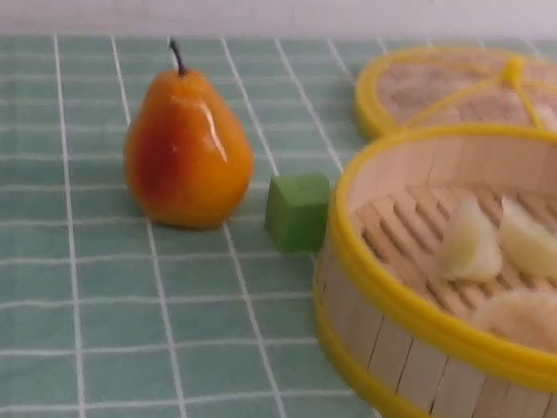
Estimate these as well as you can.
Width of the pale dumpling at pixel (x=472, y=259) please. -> Close to 2.7 cm.
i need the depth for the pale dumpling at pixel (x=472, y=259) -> The depth is 46.3 cm.
